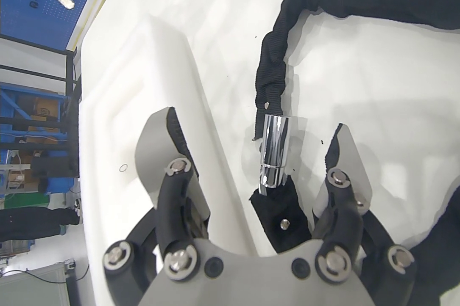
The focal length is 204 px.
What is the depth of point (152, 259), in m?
0.074
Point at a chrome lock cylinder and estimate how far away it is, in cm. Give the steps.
Position in the image: (274, 152)
Edge pixels: (270, 188), (278, 116)
Size in pixels = sqrt((278 - 270)**2 + (188 - 116)**2) = 72 px
Actual size ~ 4.9 cm
Distance from the camera = focal length * actual size / size in pixels = 204 * 4.9 / 72 = 13.9 cm
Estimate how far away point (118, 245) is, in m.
0.071
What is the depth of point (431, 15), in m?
0.109
